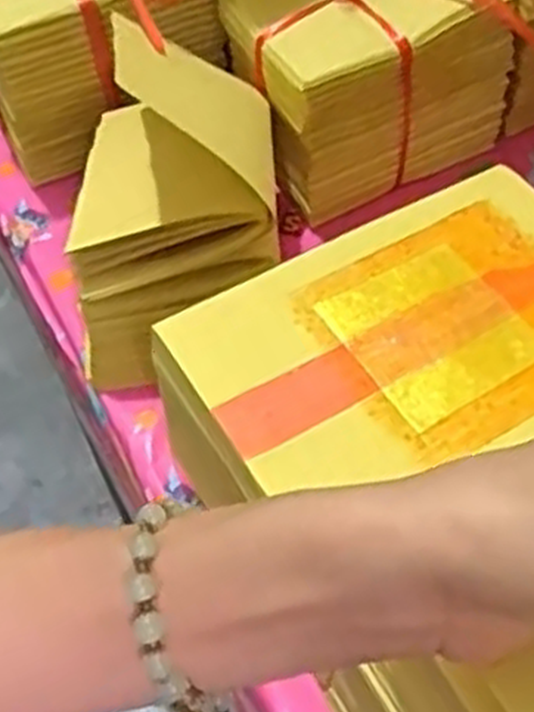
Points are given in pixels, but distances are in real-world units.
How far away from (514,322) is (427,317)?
0.044 metres

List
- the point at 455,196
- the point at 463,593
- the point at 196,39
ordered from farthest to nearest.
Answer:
the point at 196,39, the point at 455,196, the point at 463,593

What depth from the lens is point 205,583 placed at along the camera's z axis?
27.2cm

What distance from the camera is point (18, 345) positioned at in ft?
4.913

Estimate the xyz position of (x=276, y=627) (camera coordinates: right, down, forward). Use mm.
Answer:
(3, 72, 269)

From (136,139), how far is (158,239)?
4.01 inches

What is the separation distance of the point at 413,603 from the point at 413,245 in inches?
11.88

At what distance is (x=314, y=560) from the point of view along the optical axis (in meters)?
0.256

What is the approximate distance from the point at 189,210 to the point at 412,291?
0.419 ft

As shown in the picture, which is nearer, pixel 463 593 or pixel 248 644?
pixel 463 593

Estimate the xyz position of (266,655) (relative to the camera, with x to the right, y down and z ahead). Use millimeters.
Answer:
(0, 82, 278)

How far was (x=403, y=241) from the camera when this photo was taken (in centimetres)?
52.3

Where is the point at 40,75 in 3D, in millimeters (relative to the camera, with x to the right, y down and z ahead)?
(-150, -186, 625)

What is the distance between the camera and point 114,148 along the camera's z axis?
602 mm

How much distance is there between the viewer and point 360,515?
0.252 meters

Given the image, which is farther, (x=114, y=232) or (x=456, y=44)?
(x=456, y=44)

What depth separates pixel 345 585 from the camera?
0.256 meters

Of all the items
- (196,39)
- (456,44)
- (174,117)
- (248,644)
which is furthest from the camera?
(196,39)

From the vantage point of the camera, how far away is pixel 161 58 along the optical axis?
550 millimetres

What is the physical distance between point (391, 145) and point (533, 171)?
0.395 feet

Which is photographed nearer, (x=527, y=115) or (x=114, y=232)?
(x=114, y=232)

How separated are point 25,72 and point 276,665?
0.463 m

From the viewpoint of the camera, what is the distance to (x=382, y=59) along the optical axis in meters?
0.576
